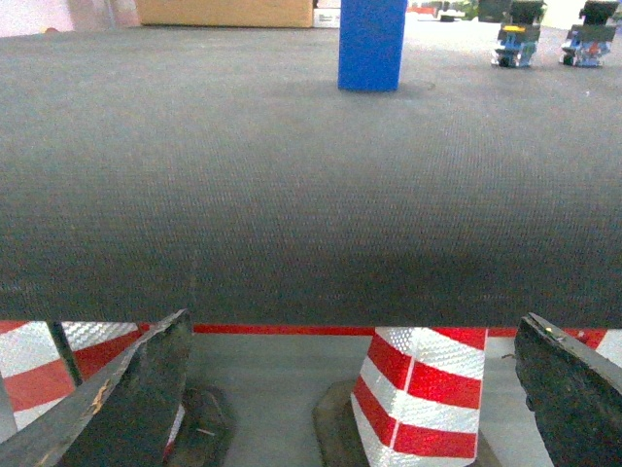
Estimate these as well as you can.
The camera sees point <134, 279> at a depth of 16.8 cm.
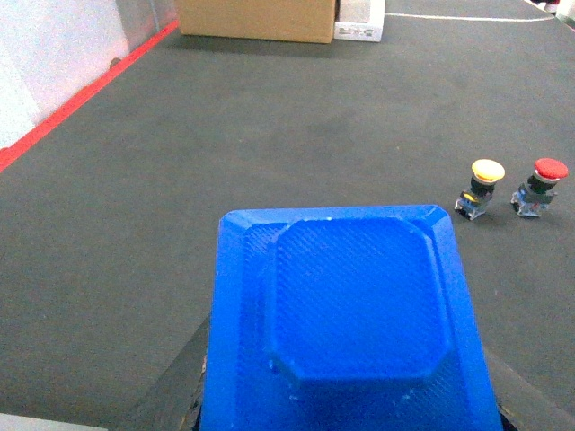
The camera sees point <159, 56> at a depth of 97.6 cm.
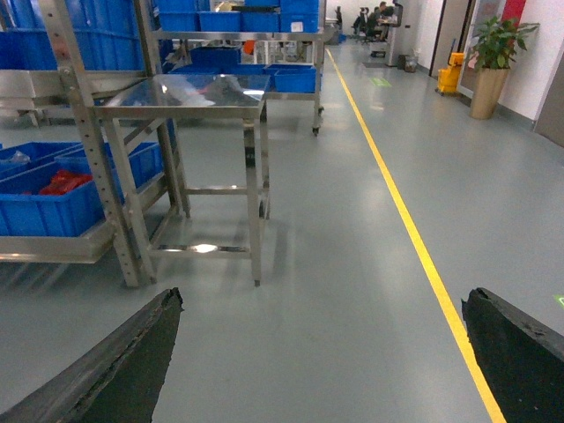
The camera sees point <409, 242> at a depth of 186.5 cm.
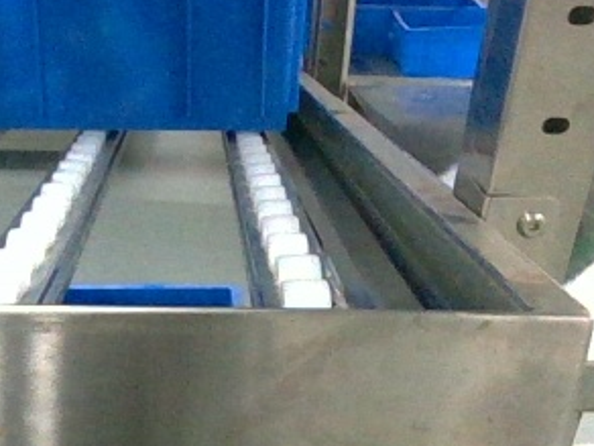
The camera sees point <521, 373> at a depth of 29.6 cm.
